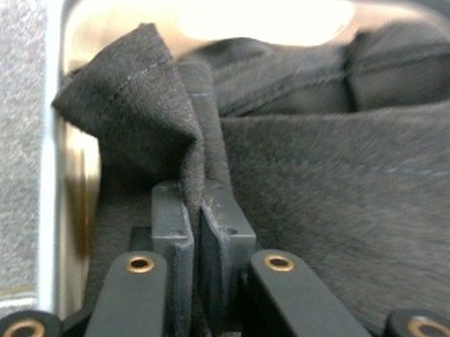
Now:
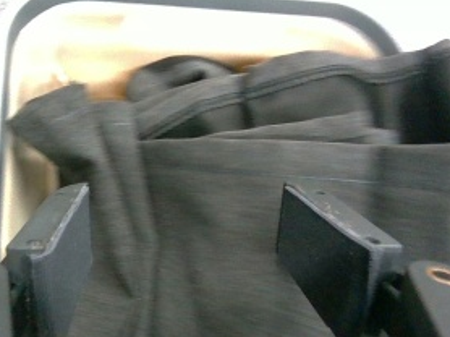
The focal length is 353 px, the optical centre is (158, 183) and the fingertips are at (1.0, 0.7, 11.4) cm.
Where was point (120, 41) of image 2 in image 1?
[174, 18]
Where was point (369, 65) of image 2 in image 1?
out of view
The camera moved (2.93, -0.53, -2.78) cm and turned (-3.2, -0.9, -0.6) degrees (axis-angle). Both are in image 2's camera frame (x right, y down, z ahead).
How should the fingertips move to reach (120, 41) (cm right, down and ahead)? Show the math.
Same point in image 1: (174, 18)
Lens distortion: small
Without the rotation = (174, 18) rotated by (3.2, 0.9, 0.6) degrees = (182, -7)
Shift in x = 182 − 120 = 62 px
Pixels from centre = 182 − 158 = 24 px
Depth = (focal length × move right − pixels from centre × move ahead) ÷ shift = (353 × 2.93 − 24 × (-2.78)) ÷ 62 = (1034.29 − (-66.72)) ÷ 62 = 1101.01 ÷ 62 = 17.8 cm
Right of the camera = (x − centre x) × depth ÷ focal length = (120 − 158) × 17.8 ÷ 353 = -1.9 cm
Down from the camera = (y − centre y) × depth ÷ focal length = (41 − 183) × 17.8 ÷ 353 = -7.2 cm
From the fingertips = (right, down, depth) − fingertips = (-1.9, -7.2, 17.8) − (1.0, 0.7, 11.4) = (-2.9, -7.9, 6.4) cm
Between the fingers? no
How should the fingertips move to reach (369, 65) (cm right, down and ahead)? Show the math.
Same point in image 1: out of view, so can't triangulate
Depth ≈ 17.0 cm
Right of the camera = (x − centre x) × depth ÷ focal length = (369 − 158) × 17.0 ÷ 353 = 10.2 cm
Down from the camera = (y − centre y) × depth ÷ focal length = (65 − 183) × 17.0 ÷ 353 = -5.7 cm
From the fingertips = (right, down, depth) − fingertips = (10.2, -5.7, 17.0) − (1.0, 0.7, 11.4) = (9.2, -6.4, 5.6) cm
Between the fingers? no
